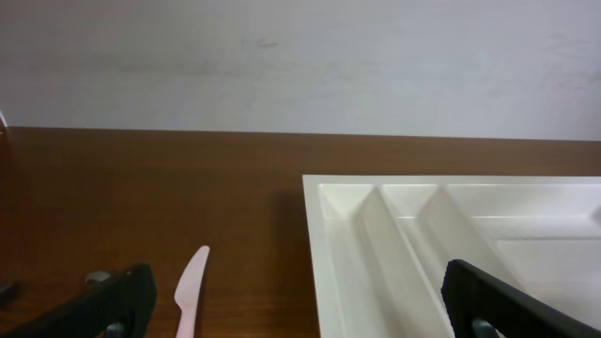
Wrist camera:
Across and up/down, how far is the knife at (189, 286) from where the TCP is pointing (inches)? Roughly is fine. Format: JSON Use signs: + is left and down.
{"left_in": 4, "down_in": 6}
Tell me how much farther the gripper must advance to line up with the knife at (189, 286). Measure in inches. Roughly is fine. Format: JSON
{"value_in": 5}
